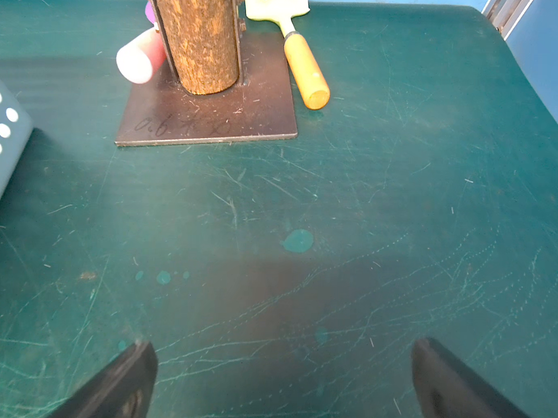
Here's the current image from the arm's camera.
> How far off is the spot at pixel 526,242 from whoever took this picture?
About 0.194 metres
> Work out how far the spot at pixel 67,282 is from the spot at pixel 361,243.
About 0.186 metres
> Need to know if the spot at pixel 135,156 is further from the camera than the spot at pixel 390,325.
Yep
